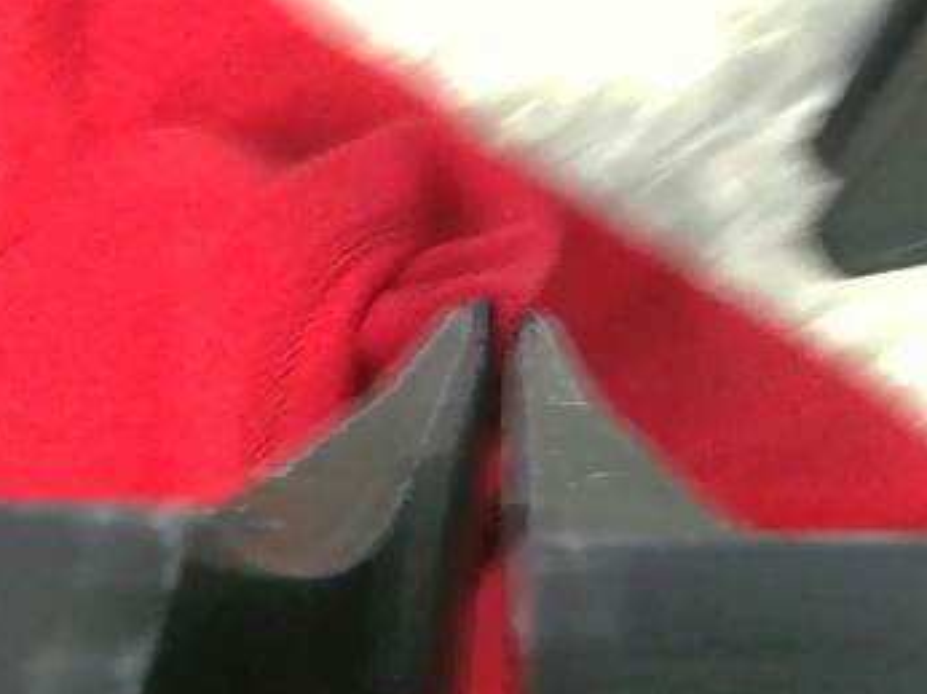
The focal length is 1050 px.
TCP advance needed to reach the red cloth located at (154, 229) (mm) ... 83
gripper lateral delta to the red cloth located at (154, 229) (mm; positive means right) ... -93
